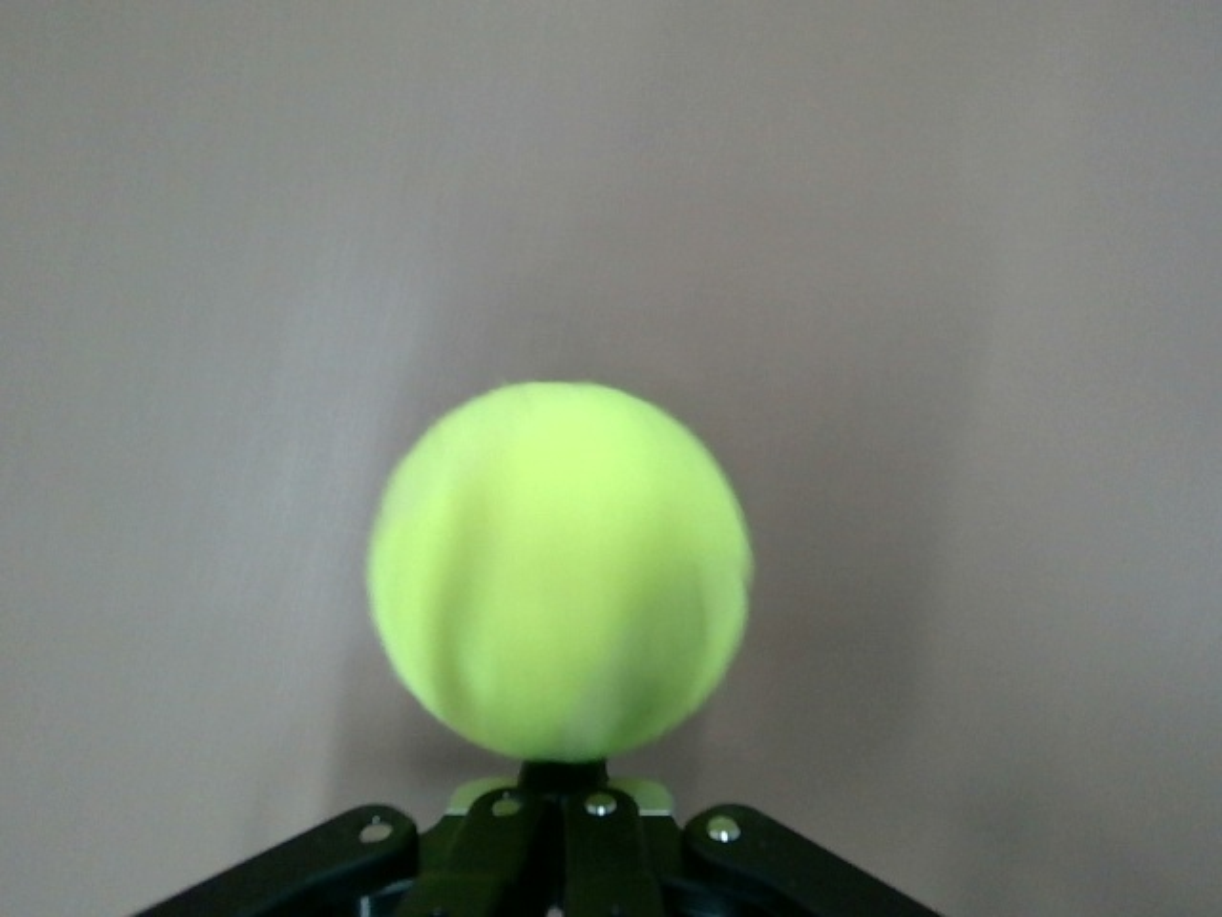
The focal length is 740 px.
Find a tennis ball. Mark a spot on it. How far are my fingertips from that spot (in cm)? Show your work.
Where the fingertips would meet: at (570, 746), depth ≈ 16.4 cm
Tennis ball: at (562, 553), depth ≈ 13.7 cm
Ahead = object depth - fingertip depth = 13.7 - 16.4 = -2.7 cm
Right of the fingertips ≈ 0.0 cm
Down from the fingertips ≈ -4.6 cm
Total distance = √(ahead² + right² + down²) = √((-2.7)² + 0.0² + (-4.6)²) = 5.3 cm
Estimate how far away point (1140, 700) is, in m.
0.17
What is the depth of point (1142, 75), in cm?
17.7
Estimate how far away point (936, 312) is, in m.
0.17
